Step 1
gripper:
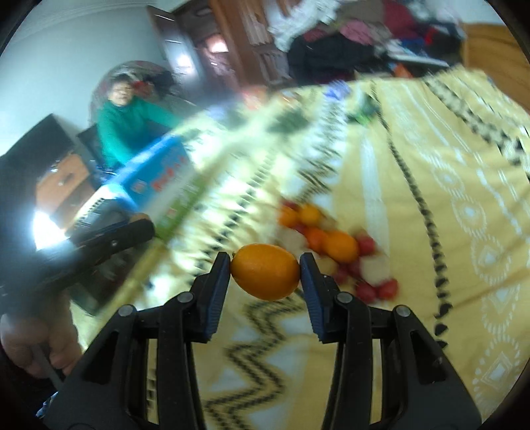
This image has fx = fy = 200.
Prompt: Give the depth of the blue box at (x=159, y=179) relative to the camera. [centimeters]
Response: Somewhere near 34.4 cm.

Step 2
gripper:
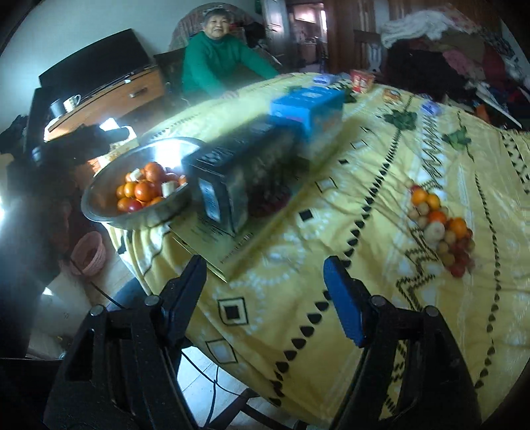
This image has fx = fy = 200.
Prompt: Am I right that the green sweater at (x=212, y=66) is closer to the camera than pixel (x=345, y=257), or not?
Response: no

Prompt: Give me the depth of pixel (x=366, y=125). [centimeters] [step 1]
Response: Looks like 49.9 cm.

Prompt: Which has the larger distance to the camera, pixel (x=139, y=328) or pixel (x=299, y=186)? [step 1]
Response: Pixel (x=299, y=186) is farther.

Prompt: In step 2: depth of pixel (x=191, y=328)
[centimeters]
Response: The camera is 22.0 cm from pixel (x=191, y=328).

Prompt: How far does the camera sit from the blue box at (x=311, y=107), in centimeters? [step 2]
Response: It's about 29.5 cm away.

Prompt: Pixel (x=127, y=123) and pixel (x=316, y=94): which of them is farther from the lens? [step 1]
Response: Pixel (x=127, y=123) is more distant.

